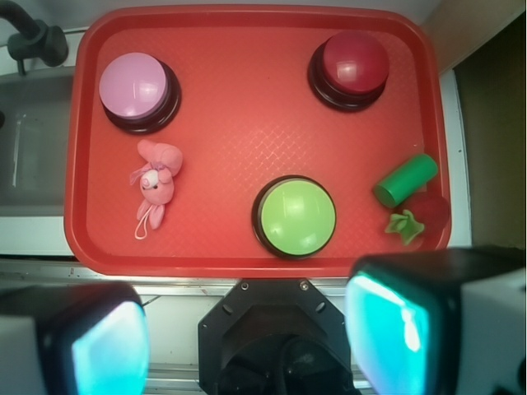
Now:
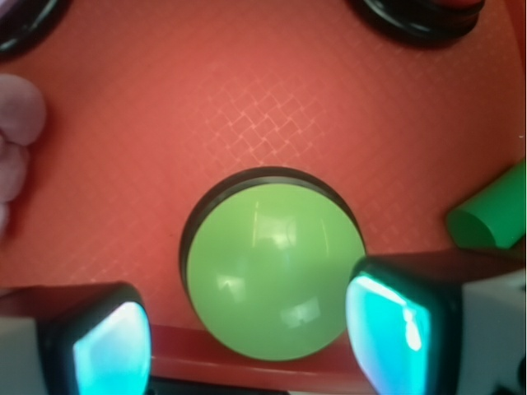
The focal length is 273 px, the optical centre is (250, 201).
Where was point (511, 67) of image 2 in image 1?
[404, 111]
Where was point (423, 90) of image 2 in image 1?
[355, 132]
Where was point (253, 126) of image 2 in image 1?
[277, 158]
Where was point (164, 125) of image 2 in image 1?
[236, 161]
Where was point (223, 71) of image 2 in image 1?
[261, 134]
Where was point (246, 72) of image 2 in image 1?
[272, 133]
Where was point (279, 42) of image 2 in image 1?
[285, 118]
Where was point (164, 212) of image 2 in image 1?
[240, 202]
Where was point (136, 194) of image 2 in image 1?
[226, 195]
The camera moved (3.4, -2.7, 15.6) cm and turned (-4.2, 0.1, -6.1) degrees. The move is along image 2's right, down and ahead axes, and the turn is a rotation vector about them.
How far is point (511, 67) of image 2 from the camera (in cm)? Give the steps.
Match in image 1: (404, 111)
Lens distortion: too large to triangulate
Depth by eye ≈ 13.5 cm
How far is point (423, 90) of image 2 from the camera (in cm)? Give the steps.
Match in image 1: (355, 132)
Lens distortion: too large to triangulate
Depth by eye ≈ 13.5 cm
